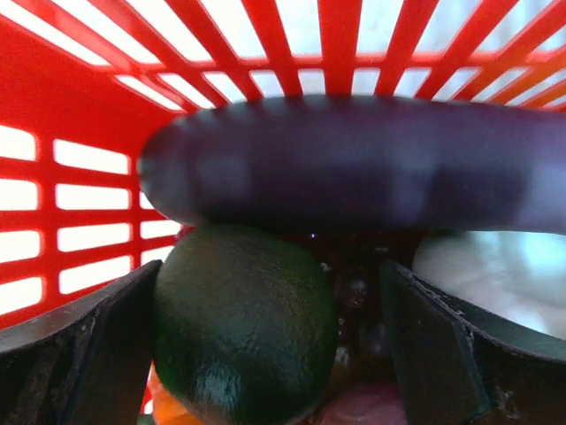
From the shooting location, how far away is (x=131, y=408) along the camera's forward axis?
111 millimetres

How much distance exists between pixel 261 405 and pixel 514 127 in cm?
10.0

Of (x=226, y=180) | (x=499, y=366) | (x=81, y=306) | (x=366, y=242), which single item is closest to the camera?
(x=499, y=366)

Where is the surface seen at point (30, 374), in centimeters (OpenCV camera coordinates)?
(-4.4, 2.8, 6.6)

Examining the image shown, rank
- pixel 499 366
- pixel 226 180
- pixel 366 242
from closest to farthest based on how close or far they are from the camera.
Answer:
pixel 499 366, pixel 226 180, pixel 366 242

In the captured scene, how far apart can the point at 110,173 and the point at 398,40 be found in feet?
0.374

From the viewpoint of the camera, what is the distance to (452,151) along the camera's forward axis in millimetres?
108

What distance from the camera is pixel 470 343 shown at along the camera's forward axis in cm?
8.0

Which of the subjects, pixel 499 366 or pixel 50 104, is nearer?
pixel 499 366

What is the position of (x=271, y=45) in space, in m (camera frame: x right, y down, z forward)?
(-0.003, -0.042, 0.096)

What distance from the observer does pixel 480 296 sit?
0.113 meters

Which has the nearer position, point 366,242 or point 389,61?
point 389,61

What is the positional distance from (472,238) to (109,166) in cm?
13.4

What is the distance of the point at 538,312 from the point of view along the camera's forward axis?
4.15 inches

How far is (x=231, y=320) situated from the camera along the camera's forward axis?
97mm

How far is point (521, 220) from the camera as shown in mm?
109

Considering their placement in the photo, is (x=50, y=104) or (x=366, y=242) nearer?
(x=50, y=104)

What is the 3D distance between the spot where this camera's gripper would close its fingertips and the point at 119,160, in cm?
7.4

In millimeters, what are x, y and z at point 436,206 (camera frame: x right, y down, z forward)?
(44, -2, 110)

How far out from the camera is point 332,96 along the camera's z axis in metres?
0.119

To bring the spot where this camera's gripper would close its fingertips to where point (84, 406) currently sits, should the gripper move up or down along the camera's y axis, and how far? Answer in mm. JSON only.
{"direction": "down", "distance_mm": 22}

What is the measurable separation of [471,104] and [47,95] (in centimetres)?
12.3

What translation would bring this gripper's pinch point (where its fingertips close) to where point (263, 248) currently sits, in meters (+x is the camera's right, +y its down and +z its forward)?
(-0.002, -0.011, -0.039)

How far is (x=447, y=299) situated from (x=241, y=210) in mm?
64

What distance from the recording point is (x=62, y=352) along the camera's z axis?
0.075 m

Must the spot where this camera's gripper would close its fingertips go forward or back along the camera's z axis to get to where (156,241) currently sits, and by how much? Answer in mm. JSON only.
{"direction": "forward", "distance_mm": 30}

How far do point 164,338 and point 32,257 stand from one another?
0.052 m
